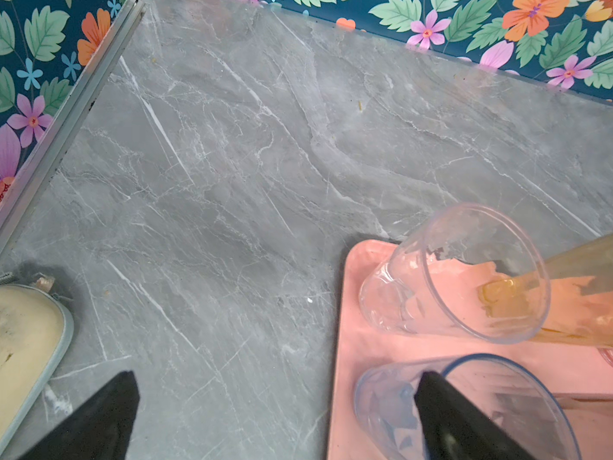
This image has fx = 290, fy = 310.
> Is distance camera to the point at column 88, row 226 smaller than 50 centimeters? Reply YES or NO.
YES
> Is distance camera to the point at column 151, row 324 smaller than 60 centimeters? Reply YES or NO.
YES
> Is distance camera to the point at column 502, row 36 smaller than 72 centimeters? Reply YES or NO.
YES
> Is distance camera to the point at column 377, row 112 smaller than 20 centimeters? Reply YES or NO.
NO
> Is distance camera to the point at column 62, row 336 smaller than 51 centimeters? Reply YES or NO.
YES
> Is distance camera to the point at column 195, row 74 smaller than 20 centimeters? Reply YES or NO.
NO
